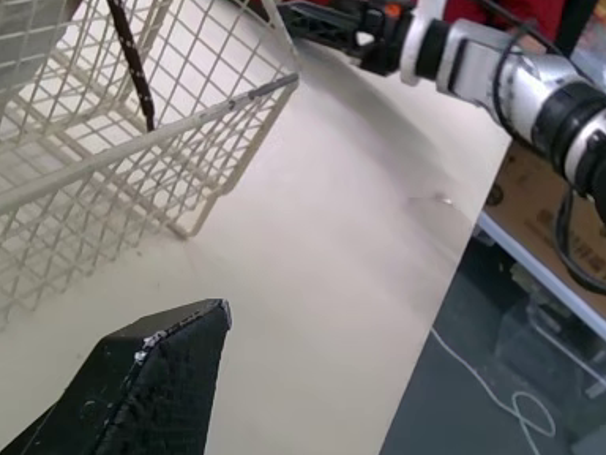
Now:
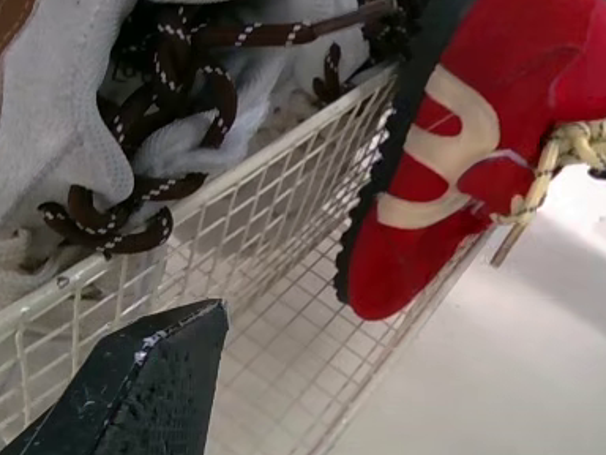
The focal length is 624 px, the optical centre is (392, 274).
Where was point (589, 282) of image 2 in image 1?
[388, 257]
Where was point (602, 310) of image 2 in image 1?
[397, 286]
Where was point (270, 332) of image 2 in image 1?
out of view
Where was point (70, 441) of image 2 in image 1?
on the gripper
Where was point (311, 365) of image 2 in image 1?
out of view
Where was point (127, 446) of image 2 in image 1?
on the gripper
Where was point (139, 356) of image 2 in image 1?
on the gripper
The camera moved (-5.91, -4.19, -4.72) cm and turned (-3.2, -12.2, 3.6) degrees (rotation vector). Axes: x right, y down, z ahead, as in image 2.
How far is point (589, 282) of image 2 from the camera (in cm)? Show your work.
In image 1: (388, 257)
Lens distortion: small
With the camera's turn undone = (388, 257) rotated by (3.2, 12.2, -3.6) degrees = (521, 217)
Disparity in x = 521 - 589 = -68 px
Pixels from centre = 521 - 392 = 129 px
Depth = (focal length · move right - pixels from centre · move ahead) / disparity = (624 · (-5.91) - 129 · (-4.72)) / (-68) = (-3687.84 - (-608.88)) / (-68) = -3078.96 / (-68) = 45.3 cm
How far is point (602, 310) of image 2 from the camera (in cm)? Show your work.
In image 1: (397, 286)
Lens distortion: small
With the camera's turn undone = (397, 286) rotated by (3.2, 12.2, -3.6) degrees = (532, 246)
Disparity in x = 532 - 602 = -70 px
Pixels from centre = 532 - 392 = 140 px
Depth = (focal length · move right - pixels from centre · move ahead) / disparity = (624 · (-5.91) - 140 · (-4.72)) / (-70) = (-3687.84 - (-660.8)) / (-70) = -3027.04 / (-70) = 43.2 cm
